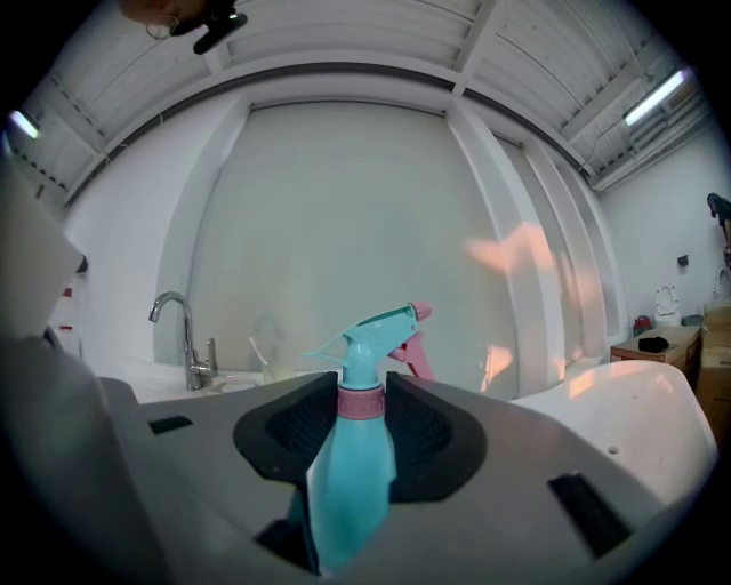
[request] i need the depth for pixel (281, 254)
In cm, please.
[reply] 64.6 cm.
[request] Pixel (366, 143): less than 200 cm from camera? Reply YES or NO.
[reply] YES.
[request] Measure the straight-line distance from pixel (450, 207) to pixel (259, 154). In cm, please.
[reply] 111.8 cm.
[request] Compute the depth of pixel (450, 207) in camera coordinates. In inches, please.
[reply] 32.5 in.
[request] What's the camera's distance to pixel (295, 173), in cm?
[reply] 73.9 cm.
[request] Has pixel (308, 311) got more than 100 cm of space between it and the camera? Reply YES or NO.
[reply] NO.
